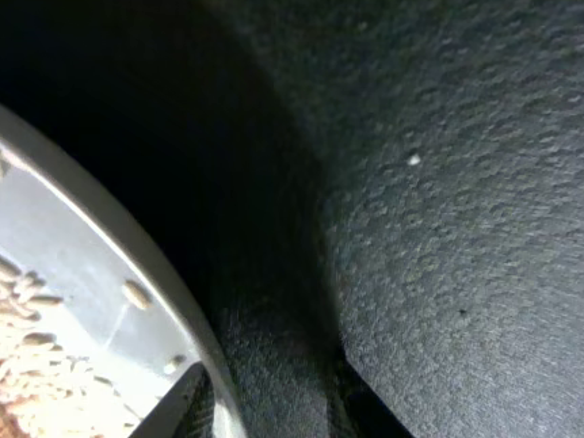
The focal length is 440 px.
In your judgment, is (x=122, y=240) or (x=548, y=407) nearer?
(x=122, y=240)

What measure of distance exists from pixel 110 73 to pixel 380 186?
0.166 ft

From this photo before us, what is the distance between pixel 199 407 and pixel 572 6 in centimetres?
8.5

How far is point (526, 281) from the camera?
0.276 feet

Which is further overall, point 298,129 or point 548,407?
point 548,407

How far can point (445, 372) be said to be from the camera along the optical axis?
0.095 m

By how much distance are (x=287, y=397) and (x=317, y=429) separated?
12 millimetres

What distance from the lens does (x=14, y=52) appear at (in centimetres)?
7.4

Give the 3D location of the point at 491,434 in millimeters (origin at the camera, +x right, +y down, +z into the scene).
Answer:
(46, 50, 102)

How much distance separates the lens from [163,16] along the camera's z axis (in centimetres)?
7.0

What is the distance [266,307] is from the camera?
92 mm

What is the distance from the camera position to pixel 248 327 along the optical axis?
95 mm

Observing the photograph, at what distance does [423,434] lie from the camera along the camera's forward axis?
104 mm

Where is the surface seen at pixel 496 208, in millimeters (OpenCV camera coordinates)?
(36, -2, 79)

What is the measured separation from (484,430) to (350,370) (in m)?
0.042

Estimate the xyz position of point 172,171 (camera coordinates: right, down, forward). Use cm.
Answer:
(-2.2, -0.9, 8.1)

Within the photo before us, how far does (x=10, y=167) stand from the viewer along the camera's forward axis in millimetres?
76

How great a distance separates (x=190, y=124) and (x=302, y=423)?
0.246 ft

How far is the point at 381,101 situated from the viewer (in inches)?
2.86

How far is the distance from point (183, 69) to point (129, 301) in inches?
1.81
